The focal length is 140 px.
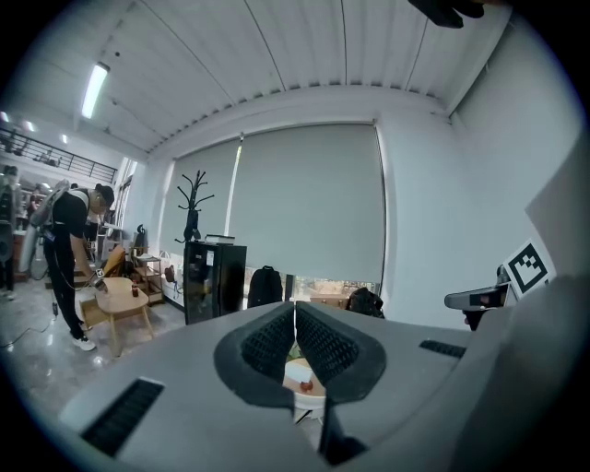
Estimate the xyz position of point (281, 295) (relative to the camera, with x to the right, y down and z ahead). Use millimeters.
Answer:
(-149, 669, 1395)

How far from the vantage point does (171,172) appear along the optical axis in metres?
2.406

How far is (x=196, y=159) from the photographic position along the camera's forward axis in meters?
2.209

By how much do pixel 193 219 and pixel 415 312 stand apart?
229.7cm

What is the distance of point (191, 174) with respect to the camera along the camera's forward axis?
217.8 centimetres

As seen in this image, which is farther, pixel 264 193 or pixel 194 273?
pixel 264 193

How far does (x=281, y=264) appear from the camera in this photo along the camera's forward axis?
1537 millimetres

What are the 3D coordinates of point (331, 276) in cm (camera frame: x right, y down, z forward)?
(37.2, 45.7, 139.3)

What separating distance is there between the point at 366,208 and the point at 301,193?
73.8 centimetres

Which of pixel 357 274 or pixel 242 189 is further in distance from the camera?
pixel 242 189

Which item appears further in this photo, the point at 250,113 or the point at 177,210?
the point at 177,210

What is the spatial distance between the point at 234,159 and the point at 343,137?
1.610m

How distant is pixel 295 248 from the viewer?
1.520 metres

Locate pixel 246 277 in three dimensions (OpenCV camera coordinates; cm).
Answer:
(-60.9, 55.6, 163.4)

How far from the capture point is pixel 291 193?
161.1cm

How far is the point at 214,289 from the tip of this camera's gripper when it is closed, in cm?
115.0

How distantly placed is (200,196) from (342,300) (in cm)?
248.7

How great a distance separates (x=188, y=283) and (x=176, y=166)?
2933mm

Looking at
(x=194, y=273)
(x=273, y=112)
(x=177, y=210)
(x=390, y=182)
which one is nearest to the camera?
(x=194, y=273)

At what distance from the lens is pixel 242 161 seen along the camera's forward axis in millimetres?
1868

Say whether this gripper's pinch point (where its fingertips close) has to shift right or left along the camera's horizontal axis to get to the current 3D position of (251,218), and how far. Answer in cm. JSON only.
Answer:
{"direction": "left", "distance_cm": 56.7}

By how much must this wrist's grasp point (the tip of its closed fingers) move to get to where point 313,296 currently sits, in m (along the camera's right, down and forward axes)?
(0.170, 0.575, 1.177)

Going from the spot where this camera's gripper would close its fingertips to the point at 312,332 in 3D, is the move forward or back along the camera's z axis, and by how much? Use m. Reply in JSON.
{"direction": "back", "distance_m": 0.025}

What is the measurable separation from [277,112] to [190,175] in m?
1.940

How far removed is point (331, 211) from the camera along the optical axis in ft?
4.835

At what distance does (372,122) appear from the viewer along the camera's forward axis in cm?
146.4

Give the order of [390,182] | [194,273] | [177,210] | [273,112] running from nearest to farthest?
[194,273] → [390,182] → [273,112] → [177,210]
